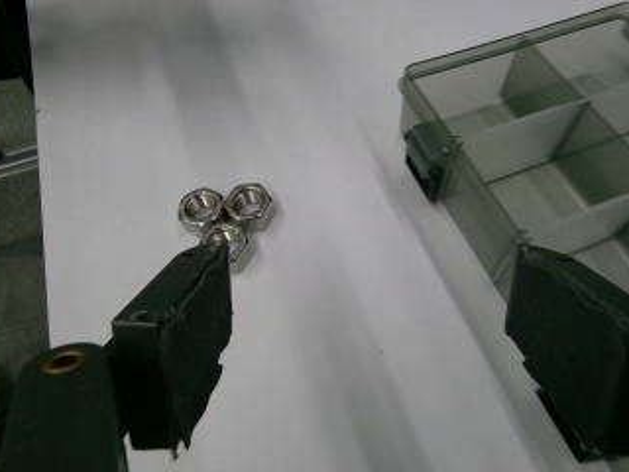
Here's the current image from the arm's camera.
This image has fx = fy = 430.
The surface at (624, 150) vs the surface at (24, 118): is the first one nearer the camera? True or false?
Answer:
true
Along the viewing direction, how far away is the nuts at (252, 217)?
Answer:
20.0 centimetres
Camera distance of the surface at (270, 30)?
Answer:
29.0 centimetres
